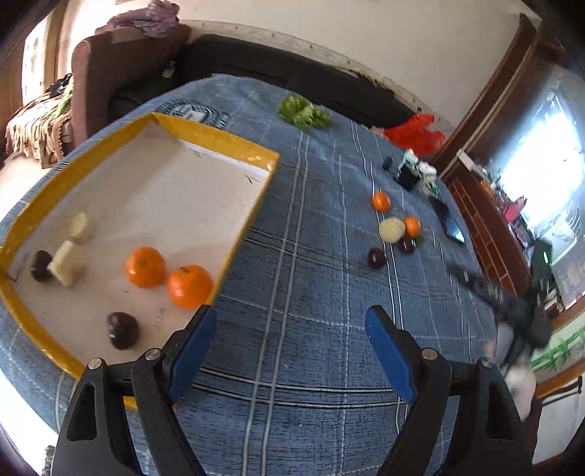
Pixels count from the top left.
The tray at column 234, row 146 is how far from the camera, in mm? ~289 millimetres
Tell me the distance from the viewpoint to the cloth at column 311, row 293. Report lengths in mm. ~231 millimetres
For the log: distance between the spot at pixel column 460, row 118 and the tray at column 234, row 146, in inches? ~82.5 inches
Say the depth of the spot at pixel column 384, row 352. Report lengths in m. ~0.083 metres
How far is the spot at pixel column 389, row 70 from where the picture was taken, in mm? ~1191 millimetres
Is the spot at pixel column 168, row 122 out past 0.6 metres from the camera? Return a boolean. False
